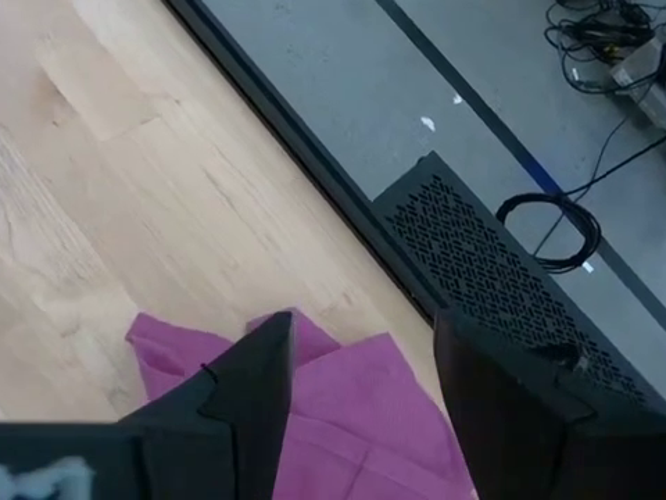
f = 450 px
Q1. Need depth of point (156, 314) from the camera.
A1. 29.3 centimeters

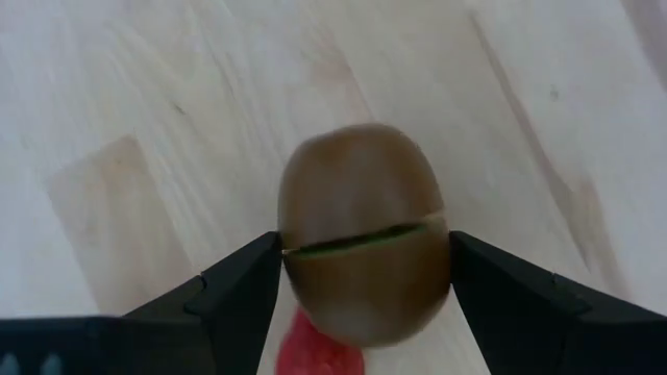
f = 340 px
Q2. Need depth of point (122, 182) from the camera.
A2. 14.1 centimeters

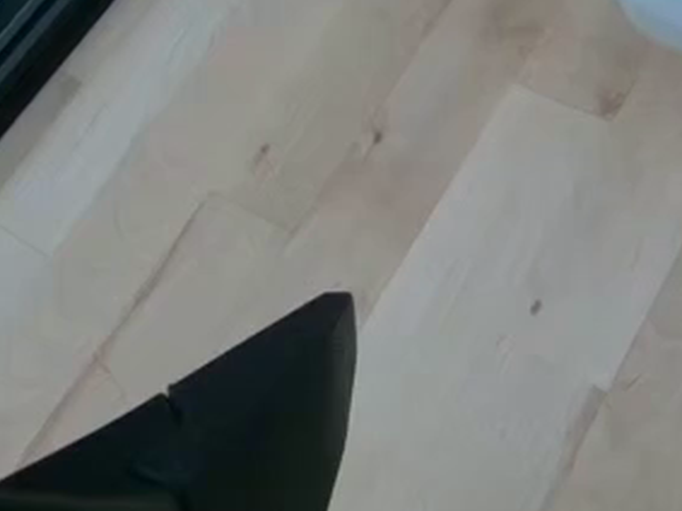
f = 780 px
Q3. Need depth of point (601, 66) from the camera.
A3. 31.2 centimeters

